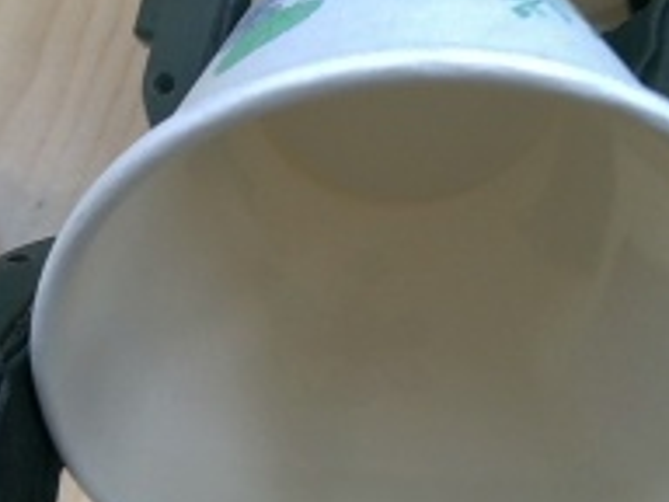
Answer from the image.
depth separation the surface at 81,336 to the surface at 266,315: 3.5 centimetres
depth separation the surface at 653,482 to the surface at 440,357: 2.8 centimetres
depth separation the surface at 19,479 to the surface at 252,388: 2.7 centimetres
